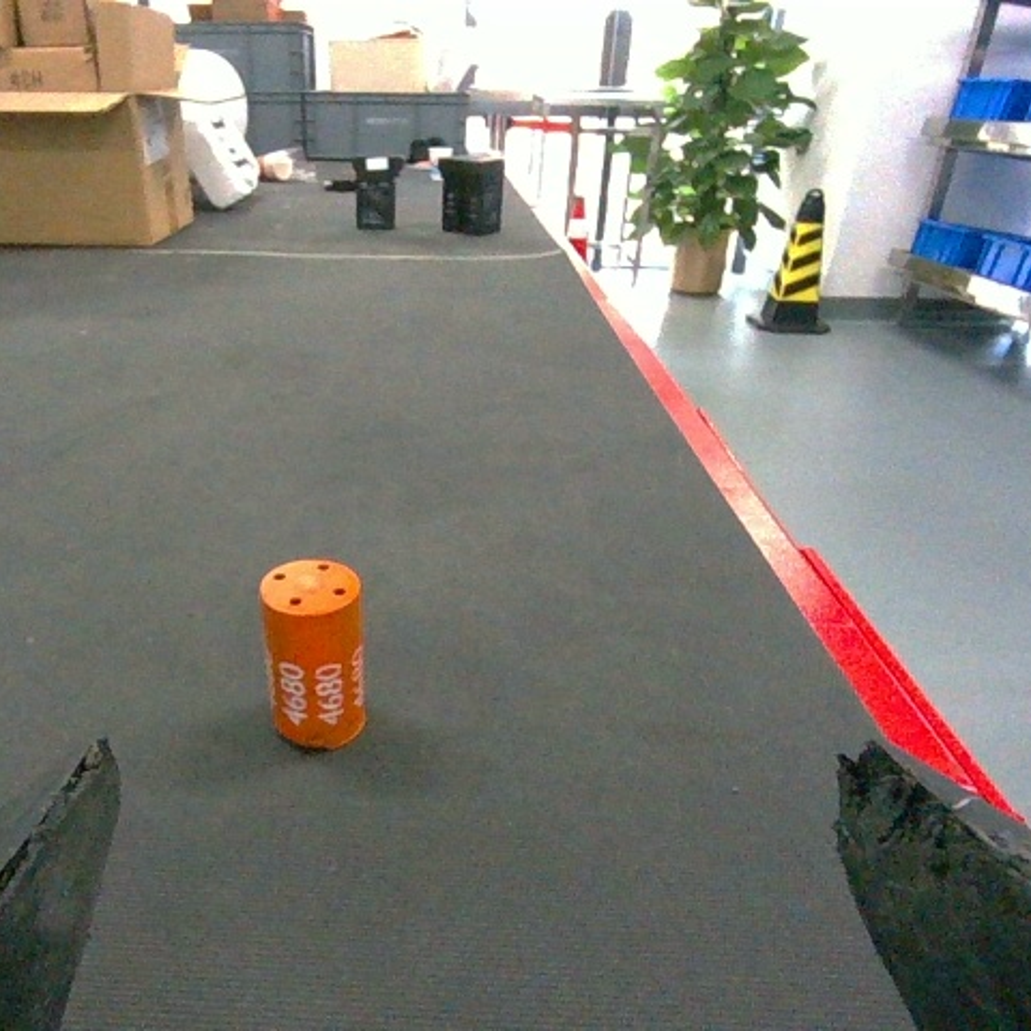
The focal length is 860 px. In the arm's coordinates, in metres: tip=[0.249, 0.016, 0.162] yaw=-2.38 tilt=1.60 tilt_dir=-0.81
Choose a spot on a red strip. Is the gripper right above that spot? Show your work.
Red strip: at (907, 718)
Going straight down, the gripper lands: below the image
Gap right in the image ~ 0.239 m
Gap up in the image ~ 0.249 m
Image right, in the arm's axes = (cos(yaw), sin(yaw)) = (cos(-2.38), sin(-2.38)) = (-0.724, -0.690)
Image up, in the arm's axes = (-sin(yaw), cos(yaw)) = (0.690, -0.724)
Move = gap right * image right + gap up * image up = 0.239 * (-0.724, -0.690) + 0.249 * (0.690, -0.724) = (-0.001, -0.345) m
Target = tip + move = (0.249, 0.016) + (-0.001, -0.345) = (0.248, -0.329) m
Distance to move = sqrt((-0.001)**2 + (-0.345)**2) = 0.345 m
Lined up (within 0.02 m)? 0.345 >= 0.02, so no
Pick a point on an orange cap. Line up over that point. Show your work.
Orange cap: at (312, 596)
Going straight down, the gripper lands: below the image
Gap right in the image ~ -0.047 m
Gap up in the image ~ 0.232 m
Image right, in the arm's axes = (cos(yaw), sin(yaw)) = (cos(-2.38), sin(-2.38)) = (-0.724, -0.690)
Image up, in the arm's axes = (-sin(yaw), cos(yaw)) = (0.690, -0.724)
Move = gap right * image right + gap up * image up = -0.047 * (-0.724, -0.690) + 0.232 * (0.690, -0.724) = (0.194, -0.136) m
Target = tip + move = (0.249, 0.016) + (0.194, -0.136) = (0.443, -0.120) m
Distance to move = sqrt(0.194**2 + (-0.136)**2) = 0.237 m
Already lined up (within 0.02 m)? 0.237 >= 0.02, so no
